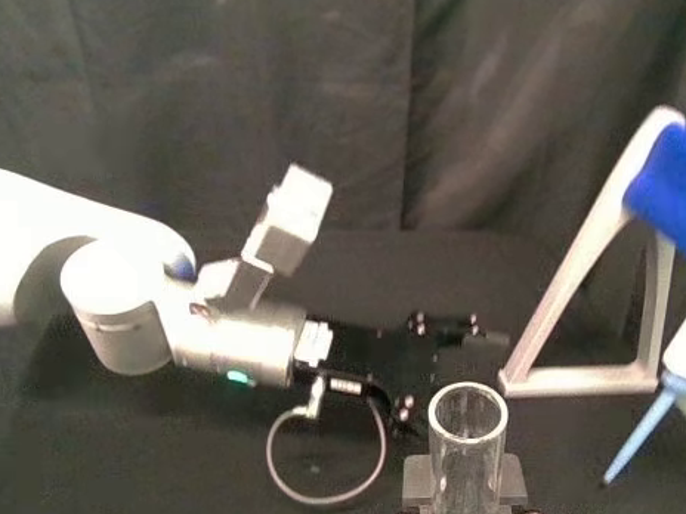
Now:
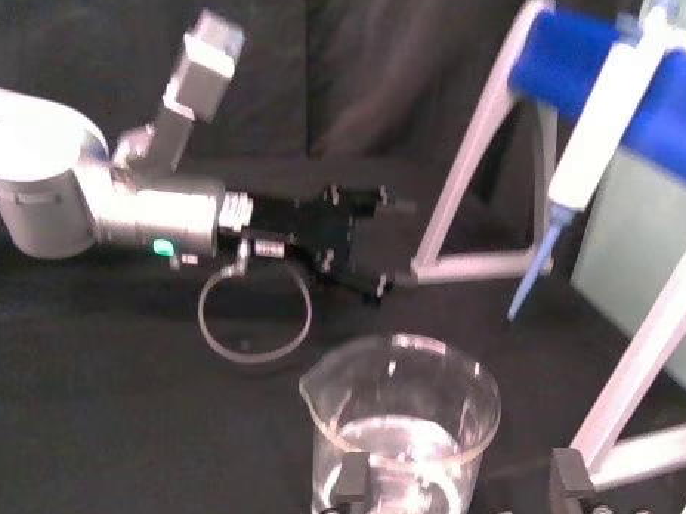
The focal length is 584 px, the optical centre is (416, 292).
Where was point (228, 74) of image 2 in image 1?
[308, 239]
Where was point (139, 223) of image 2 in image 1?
[214, 354]
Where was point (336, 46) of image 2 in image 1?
[439, 120]
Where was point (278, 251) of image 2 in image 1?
[355, 389]
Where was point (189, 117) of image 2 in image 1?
[269, 271]
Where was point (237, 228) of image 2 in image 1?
[313, 363]
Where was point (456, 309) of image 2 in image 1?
[545, 435]
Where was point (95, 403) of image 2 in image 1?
out of view
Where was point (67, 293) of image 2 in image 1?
[149, 388]
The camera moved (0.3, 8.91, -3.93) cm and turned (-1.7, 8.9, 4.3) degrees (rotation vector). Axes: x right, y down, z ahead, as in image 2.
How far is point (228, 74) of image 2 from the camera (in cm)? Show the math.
Same point in image 1: (308, 239)
Lens distortion: small
With the camera's turn undone = (308, 239) rotated by (1.7, -8.9, -4.3) degrees = (206, 231)
Shift in y = 231 − 74 = 157 px
Pixels from centre = 231 − 292 = -61 px
Depth = (focal length × move down − pixels from centre × move ahead) ÷ shift = (584 × 8.91 − (-61) × (-3.93)) ÷ 157 = (5203.44 − 239.73) ÷ 157 = 4963.71 ÷ 157 = 31.6 cm
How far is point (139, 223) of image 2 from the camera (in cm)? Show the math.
Same point in image 1: (214, 354)
Lens distortion: small
With the camera's turn undone = (214, 354) rotated by (1.7, -8.9, -4.3) degrees = (112, 360)
Shift in y = 360 − 223 = 137 px
Pixels from centre = 360 − 292 = 68 px
Depth = (focal length × move down − pixels from centre × move ahead) ÷ shift = (584 × 8.91 − 68 × (-3.93)) ÷ 137 = (5203.44 − (-267.24)) ÷ 137 = 5470.68 ÷ 137 = 39.9 cm
